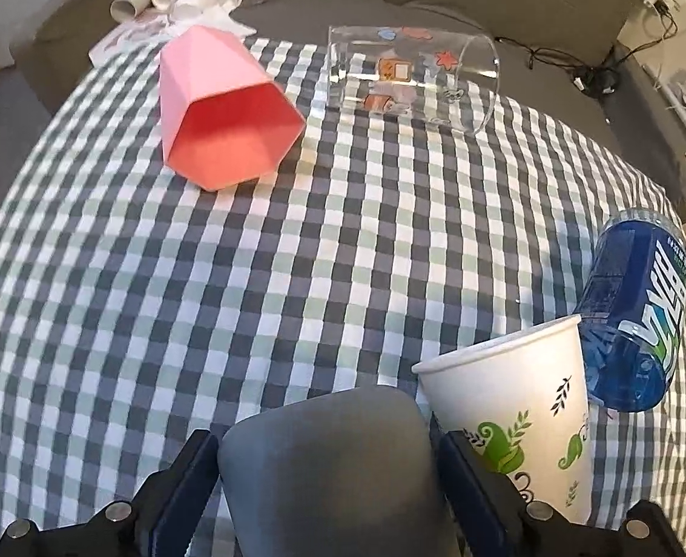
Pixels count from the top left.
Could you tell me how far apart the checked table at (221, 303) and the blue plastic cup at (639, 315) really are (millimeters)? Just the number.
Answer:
189
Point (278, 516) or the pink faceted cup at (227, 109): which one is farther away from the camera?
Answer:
pink faceted cup at (227, 109)
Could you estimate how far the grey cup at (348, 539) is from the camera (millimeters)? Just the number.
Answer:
75
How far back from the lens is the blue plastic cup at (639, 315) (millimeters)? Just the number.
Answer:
126
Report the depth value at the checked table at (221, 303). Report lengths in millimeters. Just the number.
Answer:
160
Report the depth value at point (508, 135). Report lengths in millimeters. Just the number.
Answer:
248
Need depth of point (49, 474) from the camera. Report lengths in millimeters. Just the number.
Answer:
111
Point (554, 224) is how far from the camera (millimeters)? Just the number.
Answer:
219
